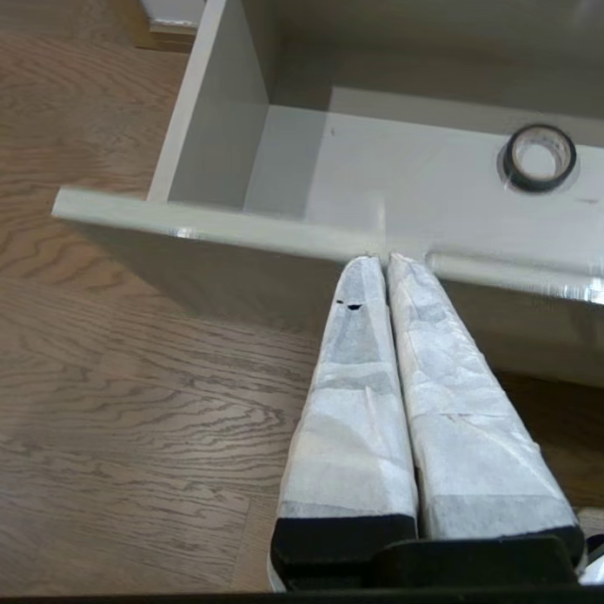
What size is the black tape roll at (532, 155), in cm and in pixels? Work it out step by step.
Physical size ≈ 6.4 cm
Endpoints: (507, 143), (569, 174)
Size in pixels = √((569 - 507)² + (174 - 143)²) = 69 px
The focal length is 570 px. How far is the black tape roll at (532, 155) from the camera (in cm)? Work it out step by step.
Depth = focal length · physical size / size in pixels = 570 · 6.4 / 69 = 52.9 cm
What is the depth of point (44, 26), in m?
1.16
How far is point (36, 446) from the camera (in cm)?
90.4
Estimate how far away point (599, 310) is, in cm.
28.8
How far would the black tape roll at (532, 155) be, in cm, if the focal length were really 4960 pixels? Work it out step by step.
Depth = focal length · physical size / size in pixels = 4960 · 6.4 / 69 = 460.1 cm
